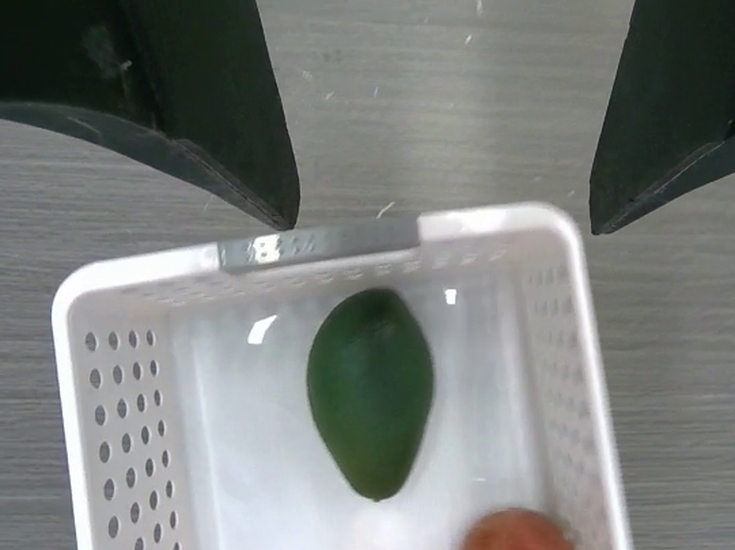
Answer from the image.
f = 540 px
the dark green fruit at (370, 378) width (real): 5.7 centimetres.
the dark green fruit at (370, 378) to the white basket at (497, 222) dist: 8.5 centimetres.
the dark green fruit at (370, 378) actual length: 8.8 centimetres.
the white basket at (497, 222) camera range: 21.5 centimetres.
